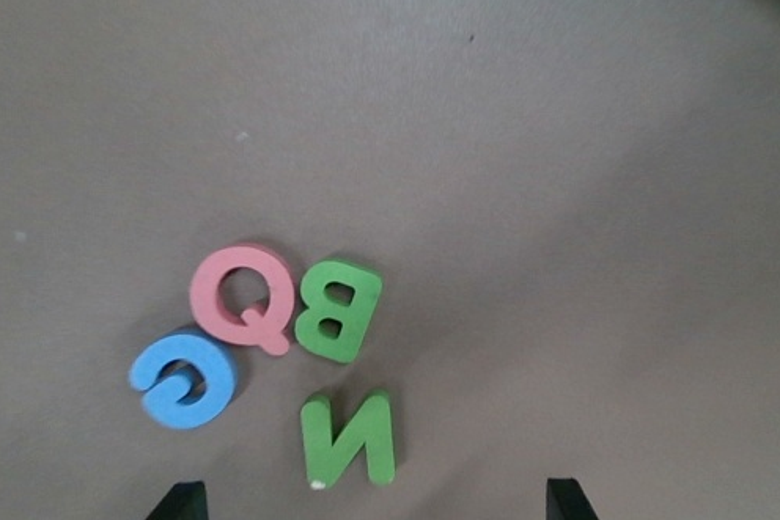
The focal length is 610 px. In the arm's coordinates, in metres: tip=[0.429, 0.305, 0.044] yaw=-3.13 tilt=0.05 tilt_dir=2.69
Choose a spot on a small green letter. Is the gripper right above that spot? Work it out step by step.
Small green letter: pixel (370, 428)
Where the gripper would land: (377, 433)
Gap right in the image: about -0.002 m
Gap up in the image: about 0.002 m
Image right, in the arm's axes = (cos(yaw), sin(yaw)) = (cos(-3.13), sin(-3.13)) = (-1.000, -0.012)
Image up, in the arm's axes = (-sin(yaw), cos(yaw)) = (0.012, -1.000)
Move = gap right * image right + gap up * image up = -0.002 * (-1.000, -0.012) + 0.002 * (0.012, -1.000) = (0.002, -0.002) m
Goal = tip + move = (0.429, 0.305) + (0.002, -0.002) = (0.431, 0.303) m
Length of the move = sqrt(0.002^2 + (-0.002)^2) = 0.003 m
Lined up (within 0.02 m)? 0.003 < 0.02, so yes
